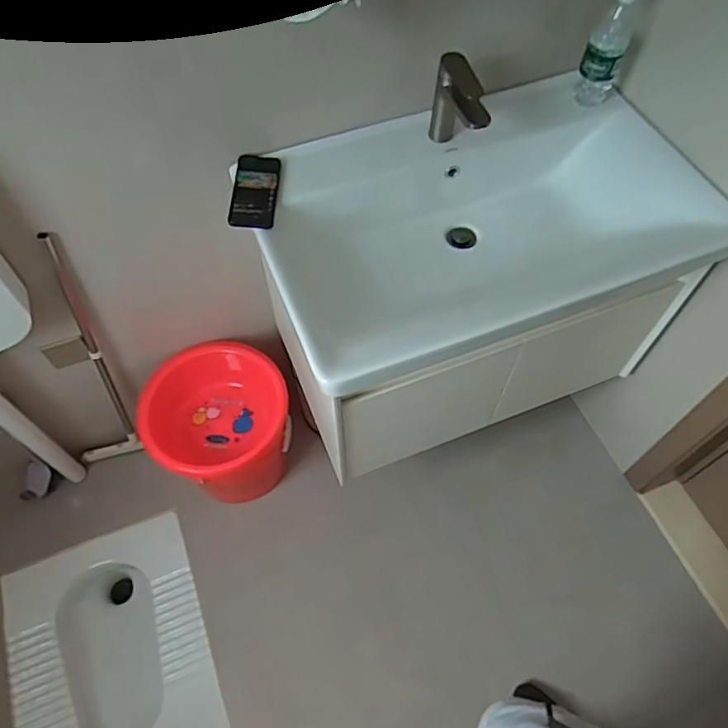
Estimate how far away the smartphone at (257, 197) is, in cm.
103.3
